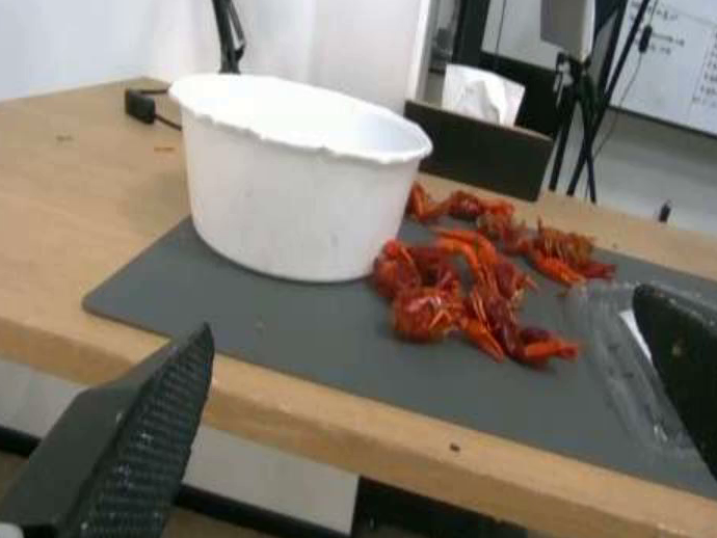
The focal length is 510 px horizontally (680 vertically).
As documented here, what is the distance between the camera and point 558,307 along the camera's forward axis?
1.546 feet

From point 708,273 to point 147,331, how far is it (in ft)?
2.27

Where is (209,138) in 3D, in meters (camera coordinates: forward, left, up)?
(0.380, 0.110, 0.073)

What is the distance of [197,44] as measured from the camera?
2.986 feet

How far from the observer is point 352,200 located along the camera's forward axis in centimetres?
38.7

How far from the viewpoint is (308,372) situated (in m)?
0.32

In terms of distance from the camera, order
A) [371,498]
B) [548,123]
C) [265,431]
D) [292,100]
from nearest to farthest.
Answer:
[265,431]
[292,100]
[371,498]
[548,123]

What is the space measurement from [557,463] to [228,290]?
0.24m

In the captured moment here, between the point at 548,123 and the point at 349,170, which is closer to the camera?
the point at 349,170

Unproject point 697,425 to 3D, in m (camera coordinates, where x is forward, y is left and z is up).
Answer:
(0.093, -0.065, -0.022)

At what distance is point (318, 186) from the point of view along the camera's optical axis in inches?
14.71

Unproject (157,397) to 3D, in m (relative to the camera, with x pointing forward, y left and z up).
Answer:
(0.091, 0.036, -0.017)

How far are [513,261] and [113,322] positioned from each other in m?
0.40

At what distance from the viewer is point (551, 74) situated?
2.50 meters

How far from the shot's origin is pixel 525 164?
771 millimetres

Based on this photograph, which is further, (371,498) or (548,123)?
(548,123)

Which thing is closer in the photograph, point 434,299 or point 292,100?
point 434,299

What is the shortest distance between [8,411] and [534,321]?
51.97 inches

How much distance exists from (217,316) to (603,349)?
12.02 inches

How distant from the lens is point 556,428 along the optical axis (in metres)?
0.32

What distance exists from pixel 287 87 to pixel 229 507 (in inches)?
35.62

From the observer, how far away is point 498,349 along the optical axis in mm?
369

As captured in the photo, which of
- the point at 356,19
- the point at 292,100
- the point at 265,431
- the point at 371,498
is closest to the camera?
the point at 265,431
